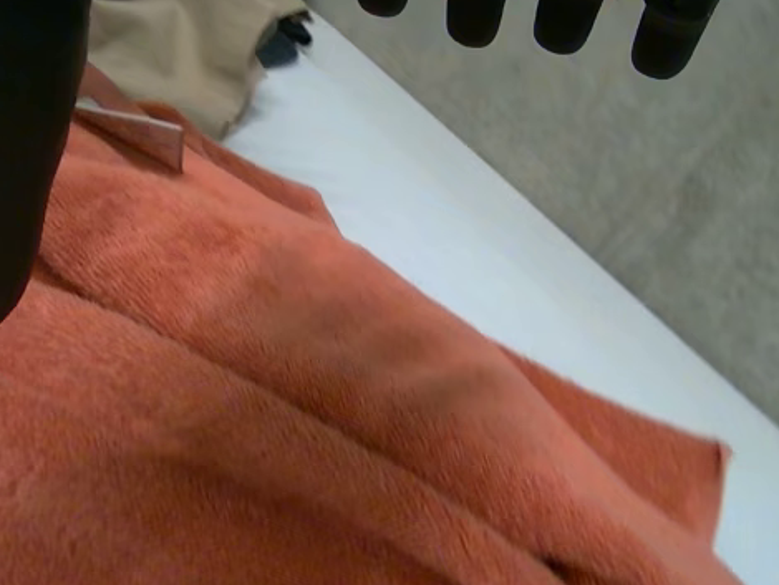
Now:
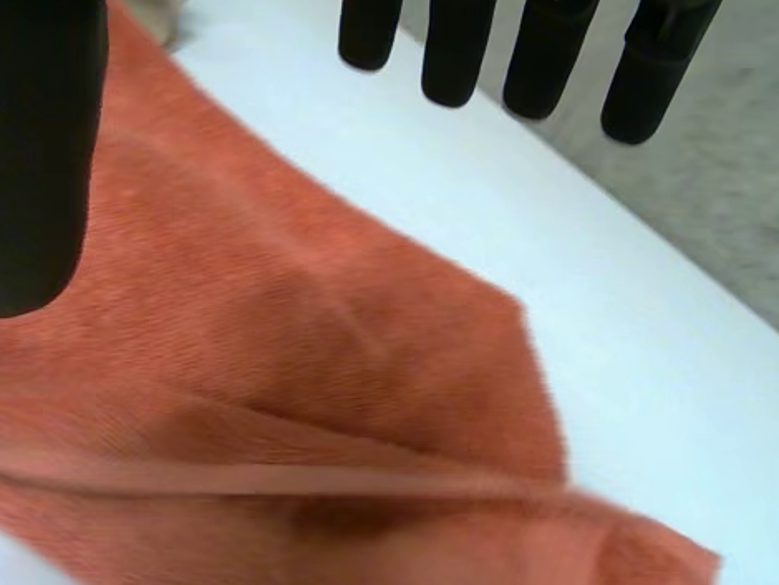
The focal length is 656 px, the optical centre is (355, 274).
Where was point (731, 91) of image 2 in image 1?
out of view
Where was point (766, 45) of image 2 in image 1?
out of view
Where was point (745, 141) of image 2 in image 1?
out of view
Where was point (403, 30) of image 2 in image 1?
[455, 135]
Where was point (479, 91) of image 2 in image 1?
[527, 200]
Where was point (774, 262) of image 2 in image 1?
out of view
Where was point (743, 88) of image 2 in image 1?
out of view
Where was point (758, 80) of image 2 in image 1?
out of view
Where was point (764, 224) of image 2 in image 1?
out of view
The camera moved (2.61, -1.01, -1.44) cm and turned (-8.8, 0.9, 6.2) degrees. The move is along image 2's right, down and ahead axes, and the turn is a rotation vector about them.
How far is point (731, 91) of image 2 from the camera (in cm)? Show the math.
Match in image 1: out of view, so can't triangulate
Estimated depth: about 55.8 cm
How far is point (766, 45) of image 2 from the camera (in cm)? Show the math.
Match in image 1: out of view, so can't triangulate
Estimated depth: about 53.4 cm
